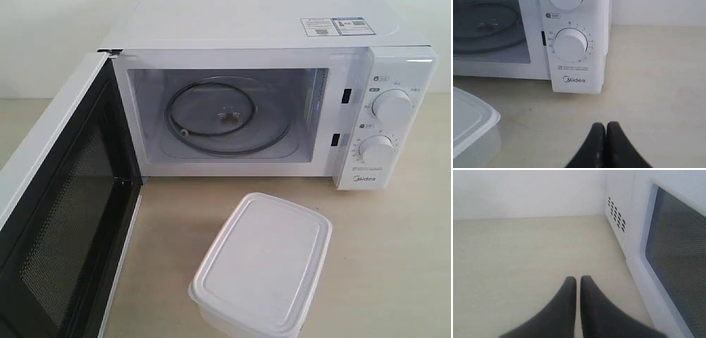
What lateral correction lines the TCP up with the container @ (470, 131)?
Should be 153mm left.
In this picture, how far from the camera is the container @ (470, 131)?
About 272mm.
